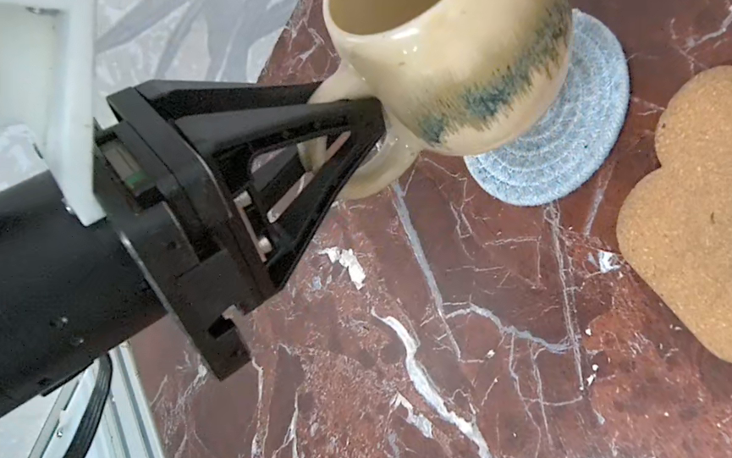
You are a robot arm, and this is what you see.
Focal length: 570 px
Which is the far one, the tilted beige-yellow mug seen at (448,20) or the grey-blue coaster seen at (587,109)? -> the grey-blue coaster
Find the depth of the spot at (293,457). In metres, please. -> 0.405 m
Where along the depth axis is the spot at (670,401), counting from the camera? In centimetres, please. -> 22.5 cm
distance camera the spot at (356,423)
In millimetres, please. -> 366 mm
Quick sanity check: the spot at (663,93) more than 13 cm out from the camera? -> yes
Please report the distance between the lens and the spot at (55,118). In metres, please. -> 0.179 m
